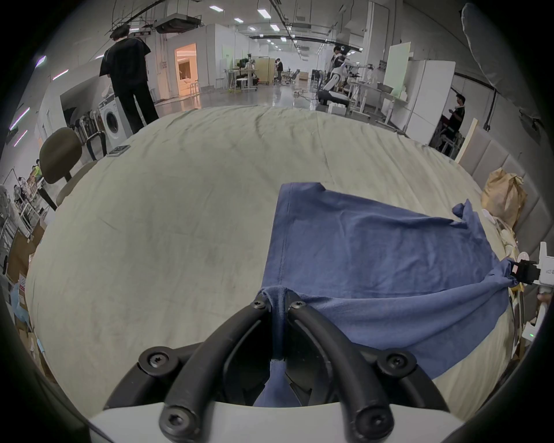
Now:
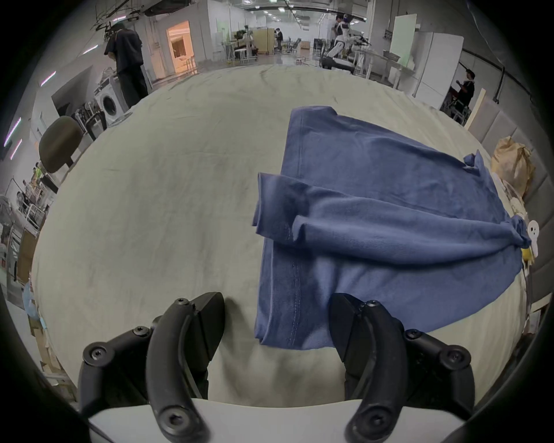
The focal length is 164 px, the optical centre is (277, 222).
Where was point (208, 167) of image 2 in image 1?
[199, 256]
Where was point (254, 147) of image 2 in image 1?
[242, 236]
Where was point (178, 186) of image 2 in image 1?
[172, 272]
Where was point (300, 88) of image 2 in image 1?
[292, 145]
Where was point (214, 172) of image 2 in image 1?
[205, 263]
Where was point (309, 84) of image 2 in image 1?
[302, 139]
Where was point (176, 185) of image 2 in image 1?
[171, 270]
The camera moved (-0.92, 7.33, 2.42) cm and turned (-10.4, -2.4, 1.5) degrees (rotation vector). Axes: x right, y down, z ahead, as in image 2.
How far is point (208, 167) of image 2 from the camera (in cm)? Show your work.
Match in image 1: (199, 256)
Lens distortion: too large to triangulate
Estimated depth ≈ 17.4 cm
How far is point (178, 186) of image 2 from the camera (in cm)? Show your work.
Match in image 1: (172, 272)
Lens distortion: too large to triangulate
Estimated depth ≈ 16.2 cm
